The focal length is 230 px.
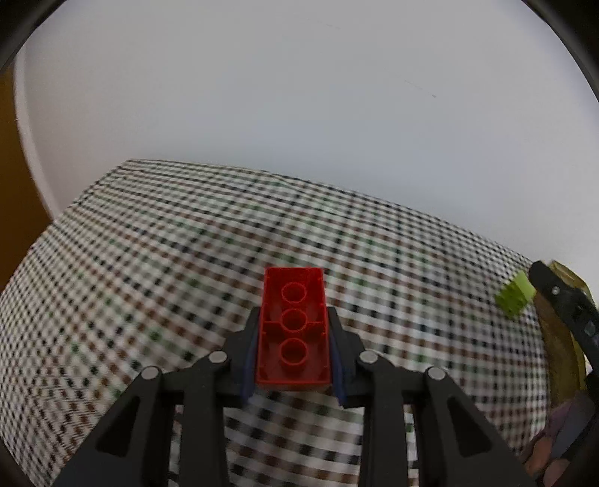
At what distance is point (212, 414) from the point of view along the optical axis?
0.051 m

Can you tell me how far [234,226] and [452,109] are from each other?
25.8cm

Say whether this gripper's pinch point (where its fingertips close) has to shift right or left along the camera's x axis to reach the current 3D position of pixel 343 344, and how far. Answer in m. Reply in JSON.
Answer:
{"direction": "right", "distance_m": 0.021}

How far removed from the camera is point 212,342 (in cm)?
13.2

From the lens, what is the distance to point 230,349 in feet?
0.283

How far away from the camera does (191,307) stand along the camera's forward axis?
0.148 metres

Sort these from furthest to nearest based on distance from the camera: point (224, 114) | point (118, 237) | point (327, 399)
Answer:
point (224, 114), point (118, 237), point (327, 399)

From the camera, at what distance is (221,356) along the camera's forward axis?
79mm

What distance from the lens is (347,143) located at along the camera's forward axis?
238 mm

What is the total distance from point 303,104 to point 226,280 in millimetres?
202

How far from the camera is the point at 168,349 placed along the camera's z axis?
4.89 inches

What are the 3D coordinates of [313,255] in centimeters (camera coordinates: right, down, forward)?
(1.6, 0.3, 19.1)

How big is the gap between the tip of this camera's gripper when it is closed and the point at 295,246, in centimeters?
7.6

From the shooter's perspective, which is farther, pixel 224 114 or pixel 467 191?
pixel 224 114

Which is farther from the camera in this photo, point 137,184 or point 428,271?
point 137,184

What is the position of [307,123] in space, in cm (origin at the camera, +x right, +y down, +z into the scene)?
(1.5, -14.7, 23.5)

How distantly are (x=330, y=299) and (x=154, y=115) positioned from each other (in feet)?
1.203

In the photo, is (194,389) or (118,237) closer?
(194,389)

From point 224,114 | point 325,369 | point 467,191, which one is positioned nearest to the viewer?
point 325,369

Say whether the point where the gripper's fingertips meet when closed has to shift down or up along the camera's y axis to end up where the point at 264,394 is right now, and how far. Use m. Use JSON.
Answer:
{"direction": "down", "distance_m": 0.046}

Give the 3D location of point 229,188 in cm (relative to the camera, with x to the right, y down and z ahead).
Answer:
(-7.4, -7.4, 25.1)

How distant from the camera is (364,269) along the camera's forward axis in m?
0.184

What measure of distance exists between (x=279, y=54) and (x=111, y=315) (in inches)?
11.60

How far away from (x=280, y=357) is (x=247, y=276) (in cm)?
8.8

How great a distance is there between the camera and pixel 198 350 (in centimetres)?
12.7

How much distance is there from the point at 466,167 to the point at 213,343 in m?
0.305

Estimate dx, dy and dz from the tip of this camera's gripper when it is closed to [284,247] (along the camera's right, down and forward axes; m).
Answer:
(-0.008, -0.039, 0.064)
